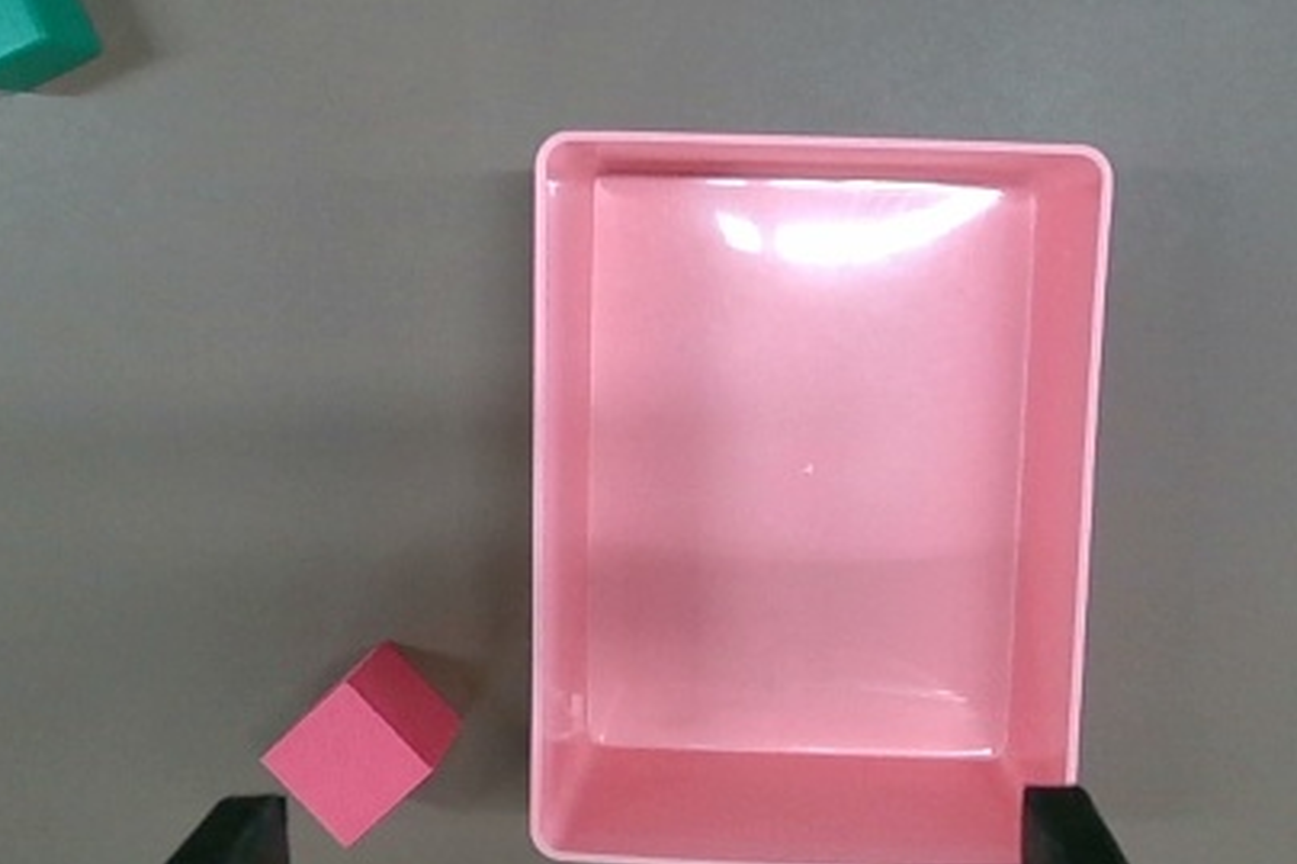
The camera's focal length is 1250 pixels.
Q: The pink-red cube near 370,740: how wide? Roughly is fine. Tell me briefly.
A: Just about 3 inches.
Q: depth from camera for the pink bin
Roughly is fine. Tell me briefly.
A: Roughly 25 inches from the viewpoint.
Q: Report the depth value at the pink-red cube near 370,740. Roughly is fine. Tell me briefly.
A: Approximately 23 inches.
